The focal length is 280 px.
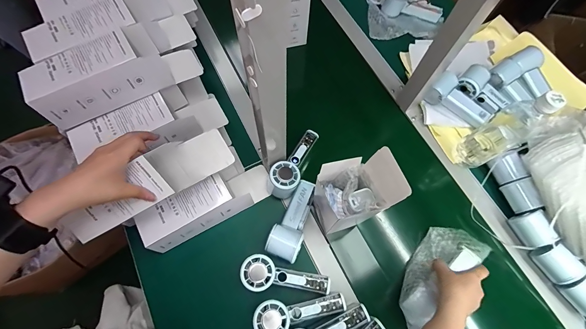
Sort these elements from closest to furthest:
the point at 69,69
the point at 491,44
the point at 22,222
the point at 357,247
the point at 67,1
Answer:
the point at 22,222, the point at 69,69, the point at 67,1, the point at 491,44, the point at 357,247

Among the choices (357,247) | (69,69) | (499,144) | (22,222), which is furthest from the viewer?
(357,247)

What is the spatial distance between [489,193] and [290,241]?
1.473 feet

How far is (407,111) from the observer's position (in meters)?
0.647

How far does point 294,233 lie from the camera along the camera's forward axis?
0.510m

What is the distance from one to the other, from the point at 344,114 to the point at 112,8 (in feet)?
2.066

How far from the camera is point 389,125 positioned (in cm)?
82.6

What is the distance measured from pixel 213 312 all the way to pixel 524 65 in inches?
32.98

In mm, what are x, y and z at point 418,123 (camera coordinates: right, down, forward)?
(288, -93, 644)

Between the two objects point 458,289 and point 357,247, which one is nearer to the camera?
point 458,289

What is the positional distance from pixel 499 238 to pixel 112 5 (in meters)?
0.810

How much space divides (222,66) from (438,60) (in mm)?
627

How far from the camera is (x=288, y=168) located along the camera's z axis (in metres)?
0.532

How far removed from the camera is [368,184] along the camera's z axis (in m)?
0.429

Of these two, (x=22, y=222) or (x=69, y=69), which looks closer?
(x=22, y=222)

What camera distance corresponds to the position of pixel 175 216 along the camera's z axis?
1.600 feet

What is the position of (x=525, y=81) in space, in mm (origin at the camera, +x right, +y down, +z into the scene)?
(524, -187, 632)

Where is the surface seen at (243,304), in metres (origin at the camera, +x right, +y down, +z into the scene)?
(-0.095, 0.270, 0.544)

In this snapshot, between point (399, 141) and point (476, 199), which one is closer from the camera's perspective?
point (476, 199)

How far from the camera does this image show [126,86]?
45.5 cm

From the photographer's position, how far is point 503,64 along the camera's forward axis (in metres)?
0.626

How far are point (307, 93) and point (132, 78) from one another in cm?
52.7

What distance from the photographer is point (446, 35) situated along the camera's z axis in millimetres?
458
